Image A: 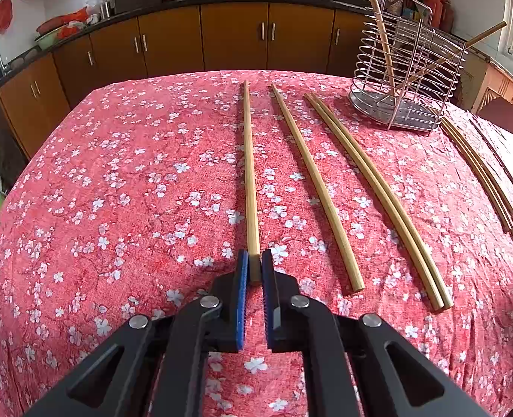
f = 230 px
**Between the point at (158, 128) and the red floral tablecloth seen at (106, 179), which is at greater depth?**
The point at (158, 128).

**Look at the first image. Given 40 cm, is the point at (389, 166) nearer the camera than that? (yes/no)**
Yes.

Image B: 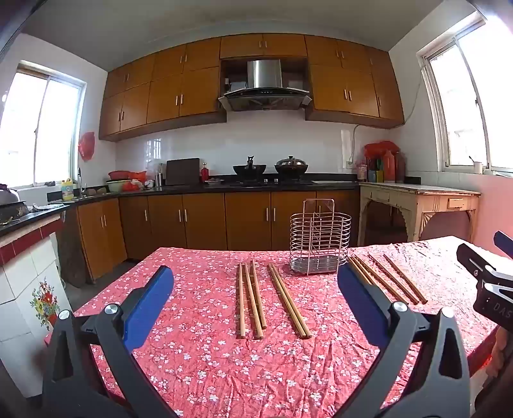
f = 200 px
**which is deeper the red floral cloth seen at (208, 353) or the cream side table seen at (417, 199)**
The cream side table.

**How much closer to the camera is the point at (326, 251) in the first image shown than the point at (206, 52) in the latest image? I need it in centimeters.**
144.3 cm.

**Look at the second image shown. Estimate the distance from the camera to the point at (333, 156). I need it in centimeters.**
207.0 cm.

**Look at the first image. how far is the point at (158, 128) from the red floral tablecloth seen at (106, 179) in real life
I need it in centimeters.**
8.1 cm.

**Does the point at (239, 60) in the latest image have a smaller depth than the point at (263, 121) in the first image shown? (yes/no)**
No.

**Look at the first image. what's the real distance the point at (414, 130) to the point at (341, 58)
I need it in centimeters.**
126.3 cm.

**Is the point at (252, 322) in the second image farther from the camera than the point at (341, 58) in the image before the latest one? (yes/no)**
No.

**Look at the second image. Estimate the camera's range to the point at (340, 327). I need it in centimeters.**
25.1 cm.

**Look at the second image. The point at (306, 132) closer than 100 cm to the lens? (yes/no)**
No.

